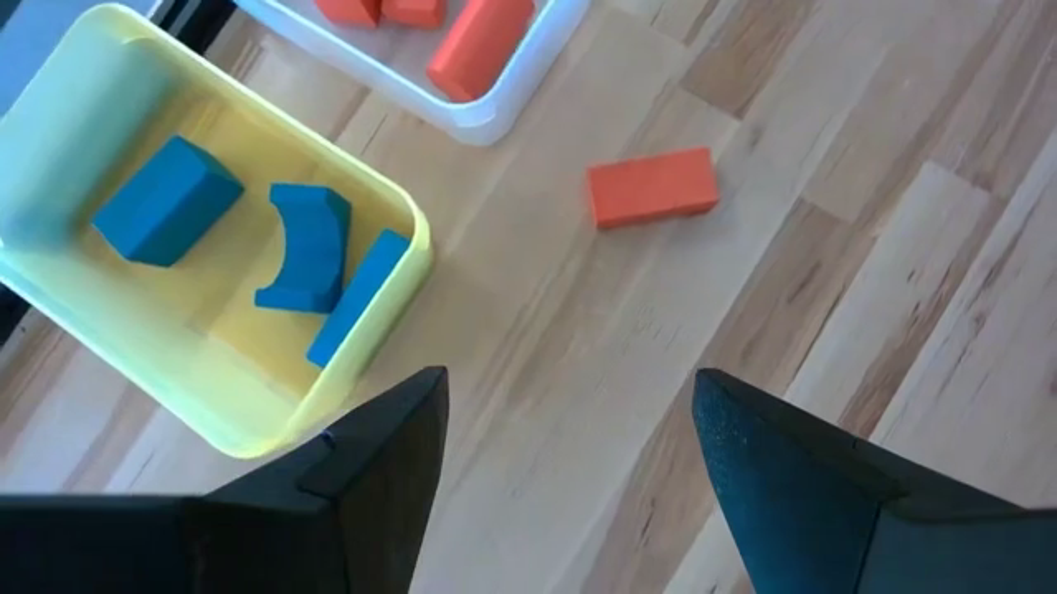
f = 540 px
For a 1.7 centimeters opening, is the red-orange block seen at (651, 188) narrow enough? No
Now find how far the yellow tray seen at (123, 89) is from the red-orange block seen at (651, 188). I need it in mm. 267
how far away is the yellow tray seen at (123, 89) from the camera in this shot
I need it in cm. 26.4
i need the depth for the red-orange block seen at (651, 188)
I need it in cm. 25.9
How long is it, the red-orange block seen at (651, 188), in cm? 6.1
